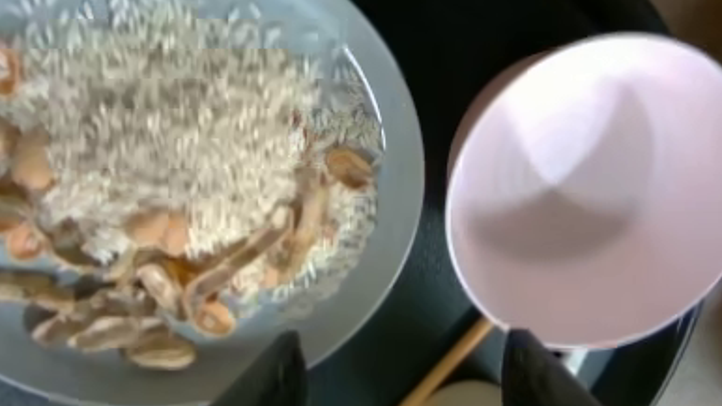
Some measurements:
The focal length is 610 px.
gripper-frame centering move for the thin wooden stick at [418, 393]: Right 0.5 cm / down 16.1 cm.
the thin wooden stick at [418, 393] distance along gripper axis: 13.7 cm.
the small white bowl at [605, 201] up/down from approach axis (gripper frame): Down 6.9 cm.
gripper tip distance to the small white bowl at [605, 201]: 19.7 cm.
